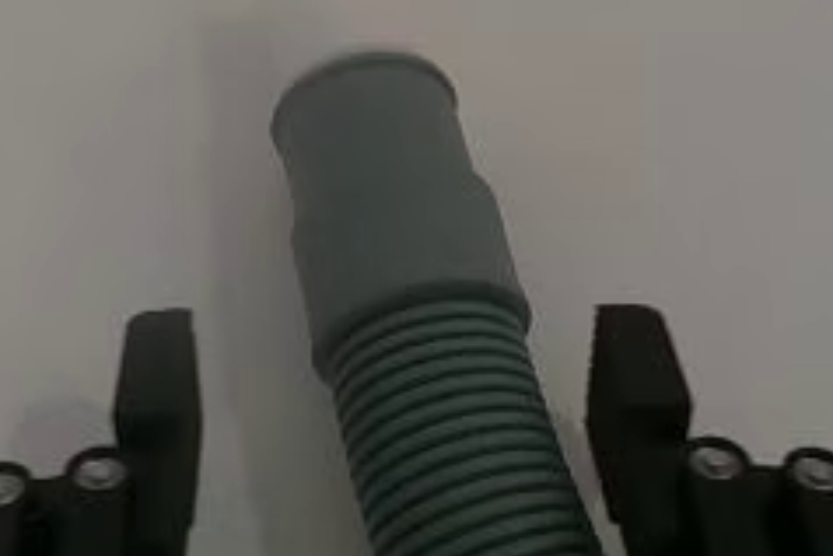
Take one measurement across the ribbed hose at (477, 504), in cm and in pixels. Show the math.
True span ~ 2.3 cm
Edge pixels: (372, 546), (567, 470)
Span in pixels = sqrt((567 - 372)**2 + (546 - 470)**2) = 209 px
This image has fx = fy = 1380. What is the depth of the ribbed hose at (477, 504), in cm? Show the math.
Distance = focal length * true span / span in pixels = 1380 * 2.3 / 209 = 15.2 cm
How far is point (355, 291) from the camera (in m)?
0.158
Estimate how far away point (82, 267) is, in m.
0.180
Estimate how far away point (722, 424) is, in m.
0.171
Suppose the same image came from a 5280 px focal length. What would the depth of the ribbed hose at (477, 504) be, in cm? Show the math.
Distance = focal length * true span / span in pixels = 5280 * 2.3 / 209 = 58.1 cm
